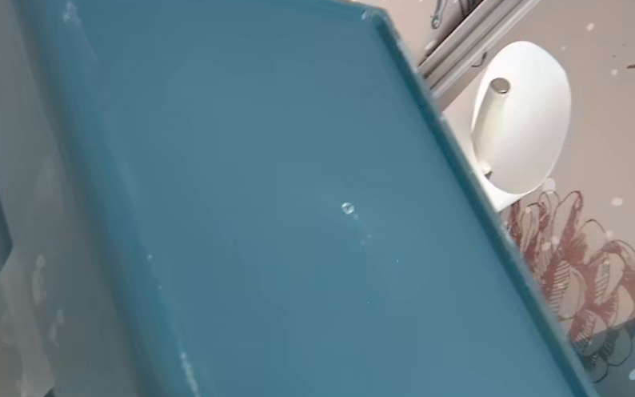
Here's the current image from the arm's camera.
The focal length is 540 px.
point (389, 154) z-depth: 9.2in
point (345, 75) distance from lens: 9.6in
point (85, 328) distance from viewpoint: 5.3in
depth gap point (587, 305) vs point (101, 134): 24.7in
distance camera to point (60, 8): 6.1in
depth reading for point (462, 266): 8.8in
